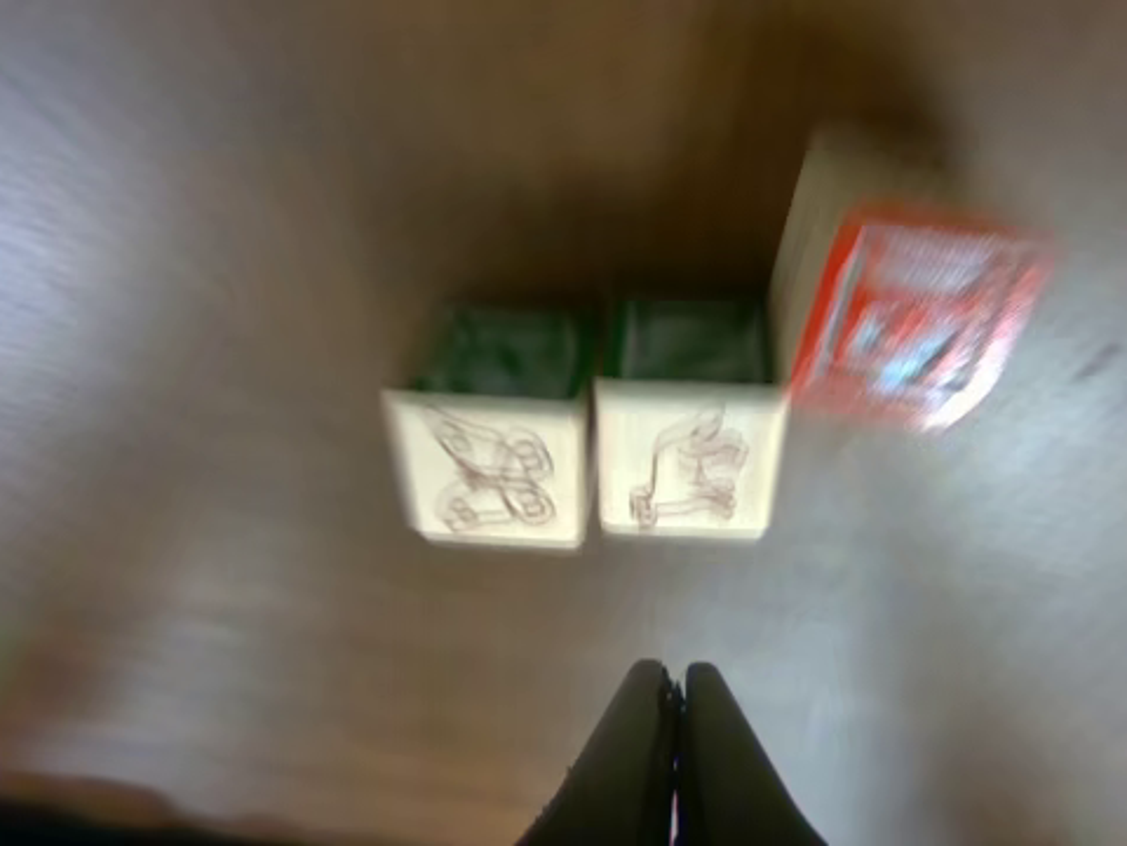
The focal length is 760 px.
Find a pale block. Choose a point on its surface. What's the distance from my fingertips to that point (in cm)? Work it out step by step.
Where the fingertips would meet: at (670, 700), depth ≈ 9.5 cm
Pale block: at (494, 459), depth ≈ 12.3 cm
Ahead = object depth − fingertip depth = 12.3 − 9.5 = 2.8 cm
Right of the fingertips ≈ -2.8 cm
Down from the fingertips ≈ -2.9 cm
Total distance = √(ahead² + right² + down²) = √(2.8² + (-2.8)² + (-2.9)²) = 4.9 cm
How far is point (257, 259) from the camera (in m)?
0.14
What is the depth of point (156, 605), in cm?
19.4
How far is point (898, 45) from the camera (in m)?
0.11
